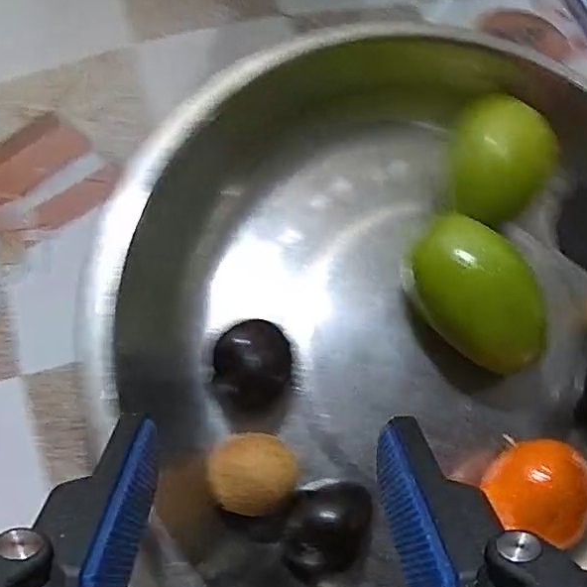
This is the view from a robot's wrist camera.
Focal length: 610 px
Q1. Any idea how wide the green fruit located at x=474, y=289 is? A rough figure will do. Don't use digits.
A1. four centimetres

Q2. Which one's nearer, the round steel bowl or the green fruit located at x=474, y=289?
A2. the green fruit

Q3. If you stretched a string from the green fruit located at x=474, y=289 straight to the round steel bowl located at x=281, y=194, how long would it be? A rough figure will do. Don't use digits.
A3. eight centimetres

